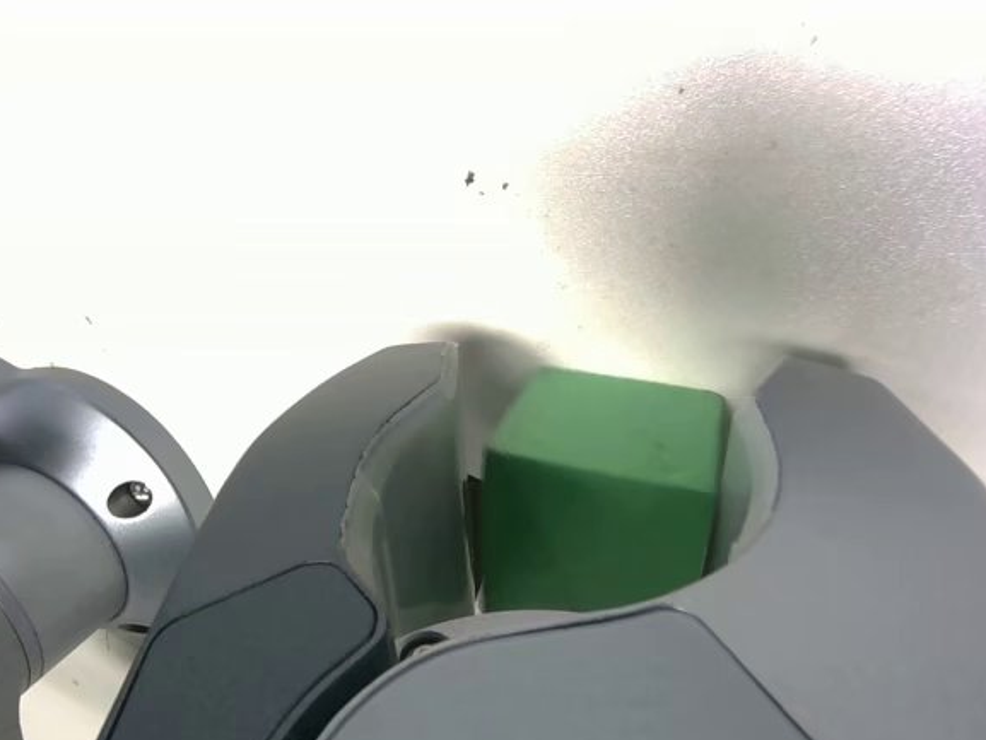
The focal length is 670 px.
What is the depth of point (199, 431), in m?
0.205
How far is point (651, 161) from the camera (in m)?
0.125
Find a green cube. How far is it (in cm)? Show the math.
Pixel: (600, 462)
Opposite edges: (484, 485), (715, 510)
Size in pixels = sqrt((715 - 484)**2 + (510 - 485)**2) = 232 px
Physical size ~ 4.0 cm
Distance = focal length * physical size / size in pixels = 670 * 4.0 / 232 = 11.6 cm
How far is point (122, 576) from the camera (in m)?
0.211
